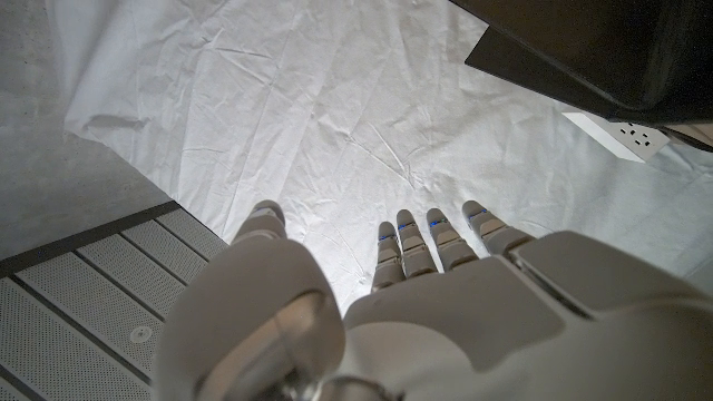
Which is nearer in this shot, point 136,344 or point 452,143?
point 452,143

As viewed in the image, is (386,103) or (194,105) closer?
(386,103)

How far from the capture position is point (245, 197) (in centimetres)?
73.7

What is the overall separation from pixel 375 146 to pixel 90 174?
138.2cm

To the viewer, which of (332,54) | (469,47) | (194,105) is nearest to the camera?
(469,47)

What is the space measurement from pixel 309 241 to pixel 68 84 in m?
0.871

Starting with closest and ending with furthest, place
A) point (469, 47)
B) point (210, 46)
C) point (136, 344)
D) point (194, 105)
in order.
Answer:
point (469, 47) < point (210, 46) < point (194, 105) < point (136, 344)

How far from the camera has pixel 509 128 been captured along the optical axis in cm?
52.4

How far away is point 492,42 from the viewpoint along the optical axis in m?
0.277

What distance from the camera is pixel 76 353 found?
954 millimetres

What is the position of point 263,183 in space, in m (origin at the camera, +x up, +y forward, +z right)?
(0.078, 0.707, -0.270)

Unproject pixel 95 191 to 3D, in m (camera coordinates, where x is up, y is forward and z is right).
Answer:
(0.098, 1.203, -1.280)

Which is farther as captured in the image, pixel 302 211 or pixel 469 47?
pixel 302 211

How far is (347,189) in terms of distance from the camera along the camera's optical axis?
64.6 centimetres

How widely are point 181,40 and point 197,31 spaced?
0.061m

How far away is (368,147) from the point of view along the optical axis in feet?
1.973

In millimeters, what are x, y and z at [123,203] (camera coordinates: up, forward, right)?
(50, 1392, -1324)

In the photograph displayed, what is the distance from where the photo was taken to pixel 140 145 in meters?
0.796

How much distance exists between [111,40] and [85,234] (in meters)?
1.082

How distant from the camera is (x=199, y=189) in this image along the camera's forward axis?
2.546 ft

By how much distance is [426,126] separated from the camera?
1.837 feet

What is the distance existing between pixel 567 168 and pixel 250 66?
0.759 meters

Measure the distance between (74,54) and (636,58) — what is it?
3.945ft
